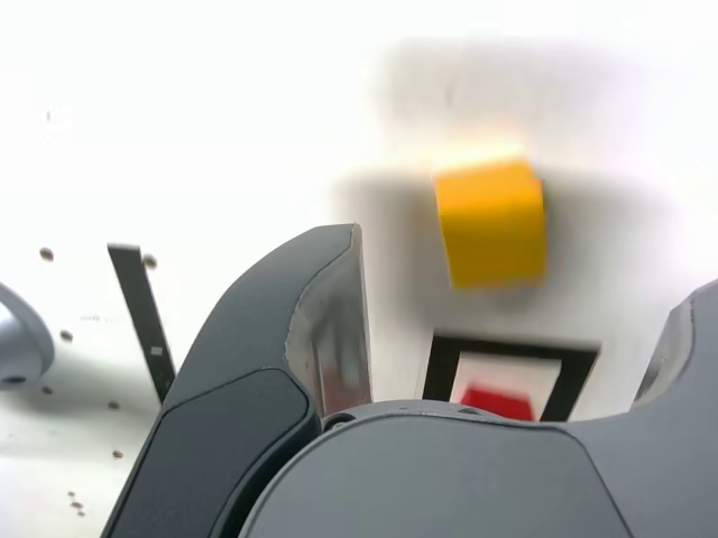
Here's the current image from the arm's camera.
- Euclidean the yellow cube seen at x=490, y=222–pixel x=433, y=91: 0.062 m.
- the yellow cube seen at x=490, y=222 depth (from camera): 0.175 m.
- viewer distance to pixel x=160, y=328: 0.281 m.
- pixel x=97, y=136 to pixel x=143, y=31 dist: 0.058 m.
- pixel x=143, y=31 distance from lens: 0.185 m.
